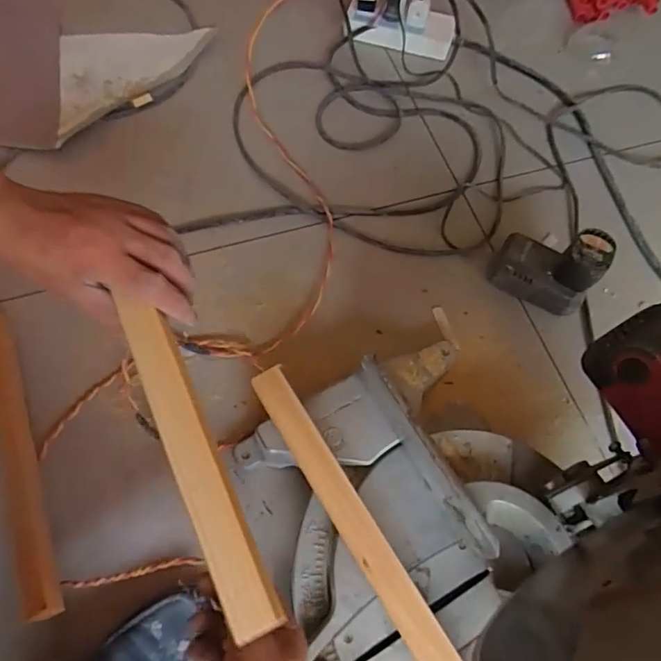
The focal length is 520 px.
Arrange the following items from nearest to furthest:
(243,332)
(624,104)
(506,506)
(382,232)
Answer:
(506,506) → (243,332) → (382,232) → (624,104)

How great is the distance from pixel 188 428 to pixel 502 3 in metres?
0.991

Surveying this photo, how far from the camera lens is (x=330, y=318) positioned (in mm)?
659

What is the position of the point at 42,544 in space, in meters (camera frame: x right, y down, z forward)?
(-0.275, 0.203, 0.497)

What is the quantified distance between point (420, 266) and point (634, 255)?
0.899 ft

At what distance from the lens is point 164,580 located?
1.663 ft

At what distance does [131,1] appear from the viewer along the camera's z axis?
35.09 inches

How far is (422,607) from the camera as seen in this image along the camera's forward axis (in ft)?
1.444

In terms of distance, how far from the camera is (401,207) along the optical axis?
0.731 m

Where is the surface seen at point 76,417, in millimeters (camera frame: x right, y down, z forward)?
(-293, 101, 603)

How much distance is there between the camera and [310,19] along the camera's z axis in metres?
0.845

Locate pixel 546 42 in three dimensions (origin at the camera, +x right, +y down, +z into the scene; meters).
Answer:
(0.399, -0.532, 0.966)

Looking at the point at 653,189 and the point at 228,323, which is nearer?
the point at 228,323

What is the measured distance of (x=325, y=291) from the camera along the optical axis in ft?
2.202

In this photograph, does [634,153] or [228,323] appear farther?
[634,153]

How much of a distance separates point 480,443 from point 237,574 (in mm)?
294

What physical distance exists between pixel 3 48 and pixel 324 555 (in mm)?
921

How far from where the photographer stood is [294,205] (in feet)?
2.368

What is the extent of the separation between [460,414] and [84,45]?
0.828 m

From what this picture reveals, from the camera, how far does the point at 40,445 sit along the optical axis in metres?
0.578

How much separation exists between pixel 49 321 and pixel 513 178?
65.6 cm

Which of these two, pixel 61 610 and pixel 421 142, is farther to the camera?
pixel 421 142

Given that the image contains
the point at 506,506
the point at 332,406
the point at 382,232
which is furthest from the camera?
the point at 382,232
